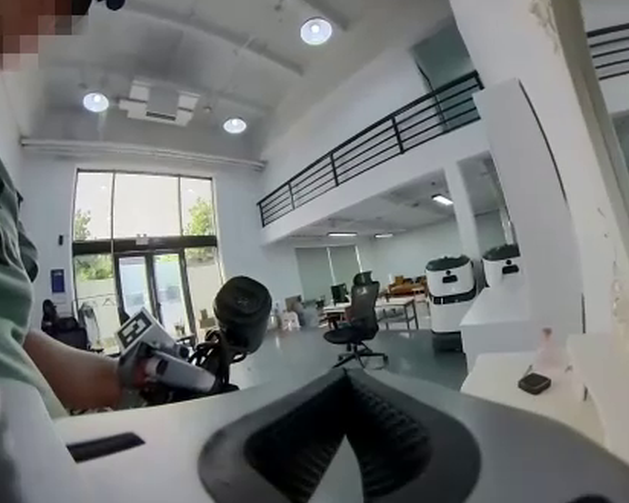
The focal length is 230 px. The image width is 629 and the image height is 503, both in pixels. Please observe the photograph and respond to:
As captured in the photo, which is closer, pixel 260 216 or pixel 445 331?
pixel 445 331

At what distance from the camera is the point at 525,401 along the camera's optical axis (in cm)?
34.3

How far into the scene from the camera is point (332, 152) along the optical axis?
178.58 inches

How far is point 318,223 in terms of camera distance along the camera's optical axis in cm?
522.6

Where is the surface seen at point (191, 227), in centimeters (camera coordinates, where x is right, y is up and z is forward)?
(-312.4, 62.9, 559.3)

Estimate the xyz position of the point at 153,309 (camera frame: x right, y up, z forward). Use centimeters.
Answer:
(-372.8, -128.8, 474.2)

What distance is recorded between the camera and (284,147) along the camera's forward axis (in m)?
5.751

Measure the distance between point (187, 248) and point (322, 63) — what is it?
5436 millimetres

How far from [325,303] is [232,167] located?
16.023 feet

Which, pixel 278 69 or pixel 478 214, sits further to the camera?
pixel 478 214

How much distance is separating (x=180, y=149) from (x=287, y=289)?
4609 millimetres

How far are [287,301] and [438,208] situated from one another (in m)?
4.632

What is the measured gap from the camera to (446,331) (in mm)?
2251

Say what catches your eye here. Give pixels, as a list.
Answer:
- hair dryer (245, 308)

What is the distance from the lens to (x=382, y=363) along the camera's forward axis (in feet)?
8.034

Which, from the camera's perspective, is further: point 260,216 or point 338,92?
point 260,216

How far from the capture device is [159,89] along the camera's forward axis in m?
3.690

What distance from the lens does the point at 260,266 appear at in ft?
20.328
